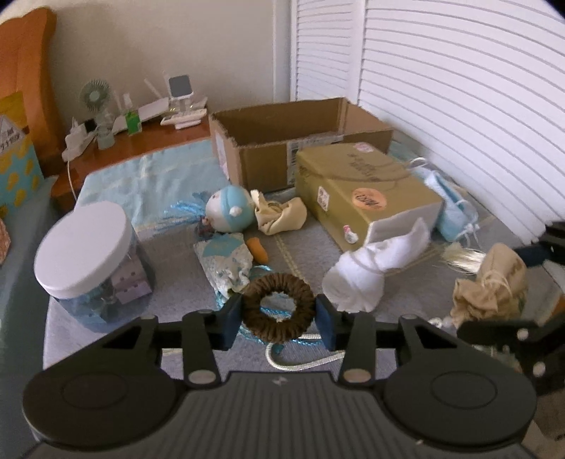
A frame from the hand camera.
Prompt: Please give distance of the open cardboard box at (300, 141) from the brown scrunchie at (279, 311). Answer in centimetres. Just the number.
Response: 18.1

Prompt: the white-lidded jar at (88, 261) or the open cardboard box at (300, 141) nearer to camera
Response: white-lidded jar

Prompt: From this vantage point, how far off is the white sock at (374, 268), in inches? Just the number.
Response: 6.6

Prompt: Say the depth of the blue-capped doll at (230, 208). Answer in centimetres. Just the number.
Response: 23.6

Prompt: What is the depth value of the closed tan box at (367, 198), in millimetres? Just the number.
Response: 207

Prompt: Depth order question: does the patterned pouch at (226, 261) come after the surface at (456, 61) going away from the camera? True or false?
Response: False.

